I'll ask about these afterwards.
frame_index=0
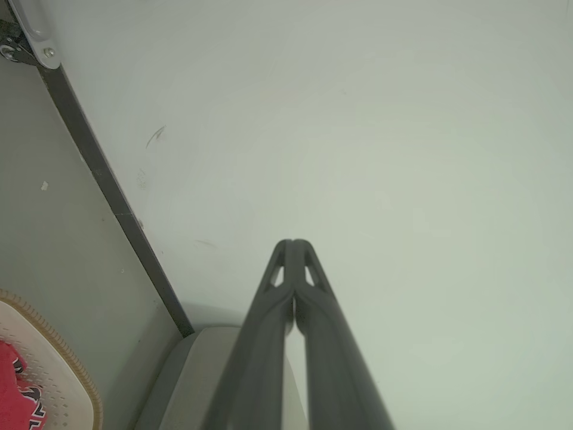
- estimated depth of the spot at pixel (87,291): 58.3 centimetres
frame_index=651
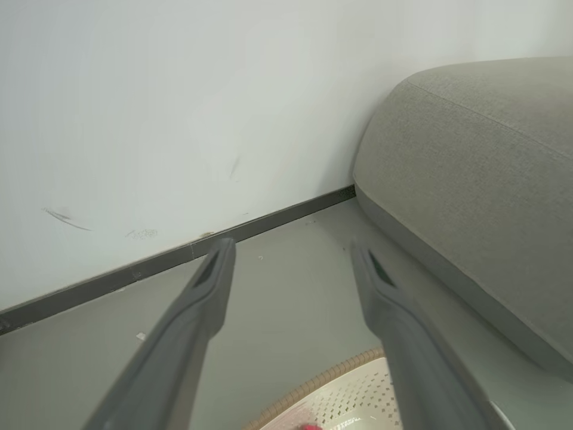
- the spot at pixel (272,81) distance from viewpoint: 43.4 centimetres
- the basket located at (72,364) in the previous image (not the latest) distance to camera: 37.5 centimetres
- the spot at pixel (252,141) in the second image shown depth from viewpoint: 48.4 centimetres
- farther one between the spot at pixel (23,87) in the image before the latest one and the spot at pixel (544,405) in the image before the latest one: the spot at pixel (544,405) in the image before the latest one
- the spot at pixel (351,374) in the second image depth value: 31.2 centimetres
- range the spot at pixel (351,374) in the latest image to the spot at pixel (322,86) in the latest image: 42.8 centimetres
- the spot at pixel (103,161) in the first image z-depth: 59.7 centimetres
